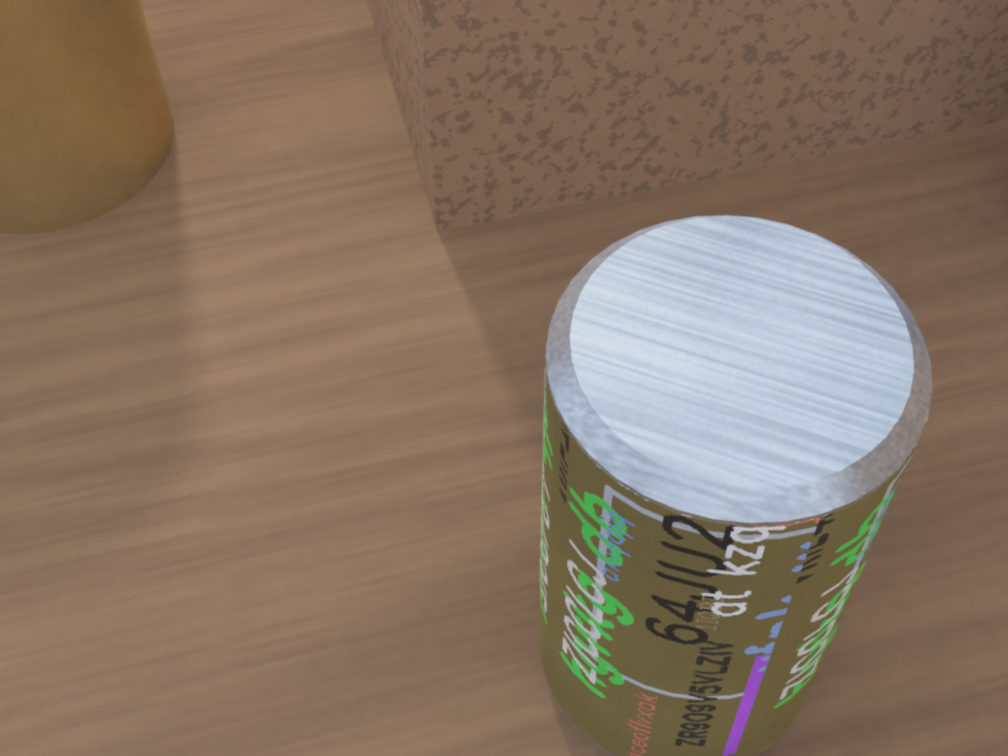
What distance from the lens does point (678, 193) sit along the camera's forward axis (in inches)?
16.33

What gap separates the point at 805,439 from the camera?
21.5 cm

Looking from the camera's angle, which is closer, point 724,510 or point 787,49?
point 724,510

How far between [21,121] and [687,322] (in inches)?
9.01

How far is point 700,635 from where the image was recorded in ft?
0.80

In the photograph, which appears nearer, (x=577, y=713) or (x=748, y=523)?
(x=748, y=523)

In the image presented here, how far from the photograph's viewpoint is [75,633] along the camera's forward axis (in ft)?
1.08

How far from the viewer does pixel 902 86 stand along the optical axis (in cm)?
40.8

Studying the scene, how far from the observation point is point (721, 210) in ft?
1.35

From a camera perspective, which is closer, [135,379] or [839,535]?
[839,535]

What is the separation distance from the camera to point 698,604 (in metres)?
0.23

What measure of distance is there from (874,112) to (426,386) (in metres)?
0.17

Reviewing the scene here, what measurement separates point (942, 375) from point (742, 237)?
0.512ft

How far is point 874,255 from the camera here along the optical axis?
1.309ft

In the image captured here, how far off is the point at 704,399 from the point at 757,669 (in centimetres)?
6.8

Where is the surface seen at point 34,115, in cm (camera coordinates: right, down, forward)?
(-13.1, -7.3, 37.3)

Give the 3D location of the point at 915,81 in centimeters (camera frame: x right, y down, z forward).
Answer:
(12.6, -9.1, 40.7)
